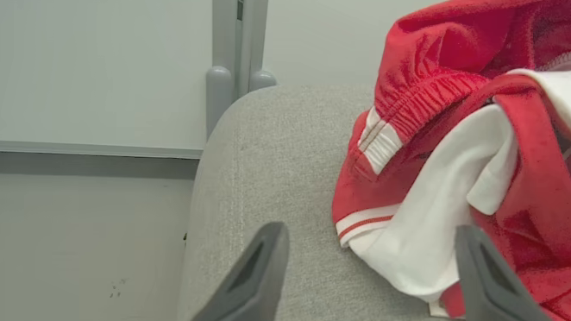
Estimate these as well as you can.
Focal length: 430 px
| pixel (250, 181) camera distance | 32 cm. |
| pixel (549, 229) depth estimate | 16 cm. |
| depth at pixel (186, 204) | 77 cm. |
